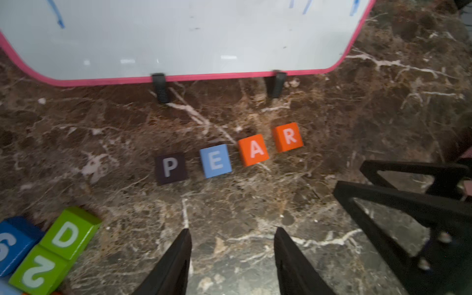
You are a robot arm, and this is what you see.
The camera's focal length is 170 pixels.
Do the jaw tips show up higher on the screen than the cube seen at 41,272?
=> Yes.
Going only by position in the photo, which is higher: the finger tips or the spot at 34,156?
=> The spot at 34,156.
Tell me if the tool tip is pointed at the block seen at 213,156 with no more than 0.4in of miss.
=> No.
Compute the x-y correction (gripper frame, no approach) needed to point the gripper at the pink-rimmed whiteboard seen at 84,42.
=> Left: 5.0in; up: 3.8in.
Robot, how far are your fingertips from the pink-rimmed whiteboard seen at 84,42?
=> 7.4in.
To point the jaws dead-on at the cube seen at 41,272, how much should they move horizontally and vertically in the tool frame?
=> Left: 6.1in; down: 2.4in.
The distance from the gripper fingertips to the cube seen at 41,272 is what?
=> 6.6in.
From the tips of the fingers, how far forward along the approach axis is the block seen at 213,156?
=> 3.7in.
